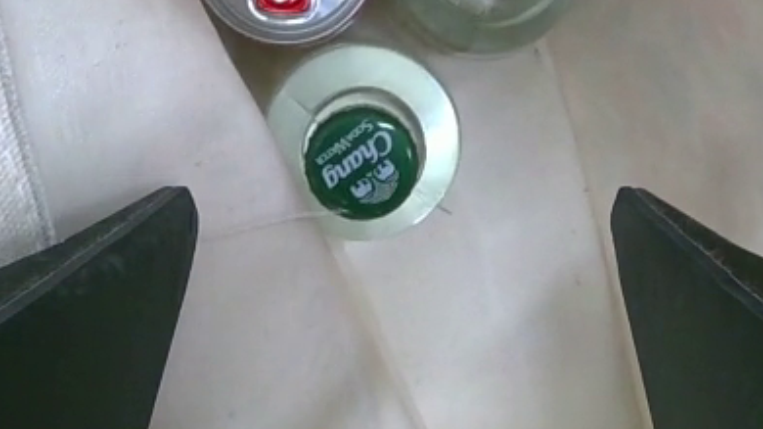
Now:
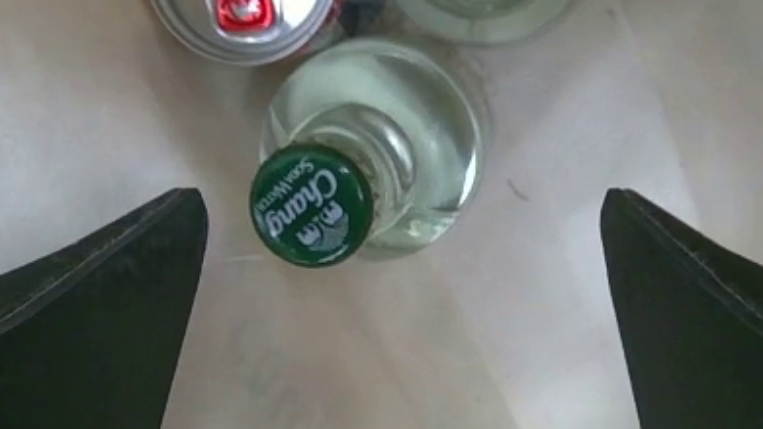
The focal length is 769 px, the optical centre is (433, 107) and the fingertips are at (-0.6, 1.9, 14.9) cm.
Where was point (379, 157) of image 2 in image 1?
[417, 129]
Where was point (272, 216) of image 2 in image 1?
[329, 170]
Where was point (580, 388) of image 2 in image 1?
[482, 394]
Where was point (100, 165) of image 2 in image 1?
[205, 103]
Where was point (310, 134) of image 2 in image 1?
[358, 103]
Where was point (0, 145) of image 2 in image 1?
[140, 73]
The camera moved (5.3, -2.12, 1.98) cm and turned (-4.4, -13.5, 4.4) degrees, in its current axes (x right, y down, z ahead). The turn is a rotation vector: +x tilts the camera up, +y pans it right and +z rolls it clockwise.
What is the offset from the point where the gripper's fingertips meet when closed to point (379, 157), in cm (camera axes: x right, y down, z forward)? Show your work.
Same point in image 1: (417, 129)
Lens distortion: small
Without the rotation = (417, 129) rotated by (4.4, 13.5, -4.4) degrees = (600, 64)
Parallax in x = 600 - 379 = 221 px
Pixels from centre = 600 - 433 = 167 px
Depth = (focal length * move right - pixels from centre * move ahead) / parallax = (769 * 5.3 - 167 * 1.98) / 221 = (4075.7 - 330.66) / 221 = 3745.04 / 221 = 16.9 cm
Right of the camera = (x - centre x) * depth / focal length = (379 - 433) * 16.9 / 769 = -1.2 cm
Down from the camera = (y - centre y) * depth / focal length = (157 - 107) * 16.9 / 769 = 1.1 cm
Offset = (right, down, depth) - fingertips = (-1.2, 1.1, 16.9) - (-0.6, 1.9, 14.9) = (-0.6, -0.8, 2.0) cm
If I closed now, would that point be between the fingertips? no
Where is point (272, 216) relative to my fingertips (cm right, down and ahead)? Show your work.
Same point in image 1: (329, 170)
Lens distortion: small
Without the rotation = (329, 170) rotated by (4.4, 13.5, -4.4) degrees = (514, 111)
Parallax in x = 514 - 272 = 242 px
Pixels from centre = 514 - 433 = 81 px
Depth = (focal length * move right - pixels from centre * move ahead) / parallax = (769 * 5.3 - 81 * 1.98) / 242 = (4075.7 - 160.38) / 242 = 3915.32 / 242 = 16.2 cm
Right of the camera = (x - centre x) * depth / focal length = (272 - 433) * 16.2 / 769 = -3.4 cm
Down from the camera = (y - centre y) * depth / focal length = (216 - 107) * 16.2 / 769 = 2.3 cm
Offset = (right, down, depth) - fingertips = (-3.4, 2.3, 16.2) - (-0.6, 1.9, 14.9) = (-2.8, 0.4, 1.3) cm
If I closed now, would that point be between the fingertips? maybe
